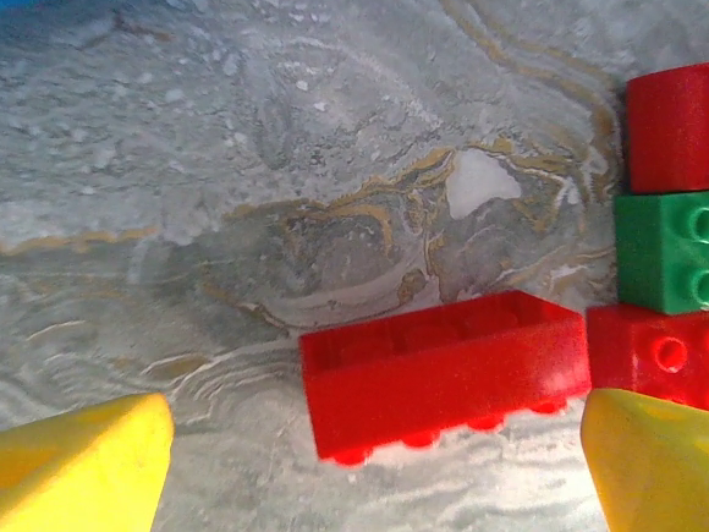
- Which way and how far, horizontally and vertically, to line the fingers up with the long red brick at <441, 373>?
- For the TCP to aim directly at the long red brick at <441, 373>, the required in-plane correction is 1.4 cm right and 0.1 cm up.
- Tell me how much farther the gripper must advance to line up with the long red brick at <441, 373>.
- Along the gripper's pointing direction, the long red brick at <441, 373> lies ahead of the fingertips by 1.2 cm.
